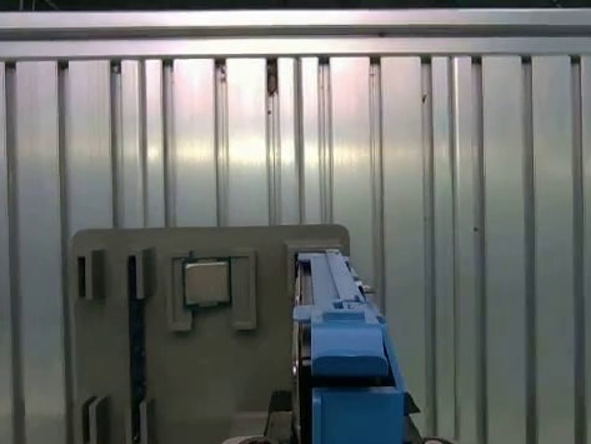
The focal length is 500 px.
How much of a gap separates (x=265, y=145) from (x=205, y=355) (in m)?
0.166

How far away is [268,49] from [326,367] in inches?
12.53

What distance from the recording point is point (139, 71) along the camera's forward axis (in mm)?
383

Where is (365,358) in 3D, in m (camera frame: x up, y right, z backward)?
(-0.031, 0.016, -0.113)

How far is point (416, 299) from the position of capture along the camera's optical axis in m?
0.385

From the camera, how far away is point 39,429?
0.383m

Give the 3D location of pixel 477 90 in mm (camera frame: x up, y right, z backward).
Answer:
(104, 145, -390)

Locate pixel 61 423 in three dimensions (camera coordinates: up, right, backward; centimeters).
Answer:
(-15.5, -18.0, -38.3)

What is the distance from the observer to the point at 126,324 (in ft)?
1.165

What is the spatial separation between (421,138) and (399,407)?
304mm

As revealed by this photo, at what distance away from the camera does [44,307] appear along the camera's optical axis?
0.382 metres

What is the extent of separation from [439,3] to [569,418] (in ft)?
3.580

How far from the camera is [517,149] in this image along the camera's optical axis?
1.268ft

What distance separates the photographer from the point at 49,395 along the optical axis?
38.2cm

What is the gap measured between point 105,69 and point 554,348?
41.3 cm

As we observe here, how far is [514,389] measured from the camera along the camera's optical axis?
0.386 metres

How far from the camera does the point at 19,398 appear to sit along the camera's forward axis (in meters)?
0.384

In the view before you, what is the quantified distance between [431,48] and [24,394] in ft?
1.362
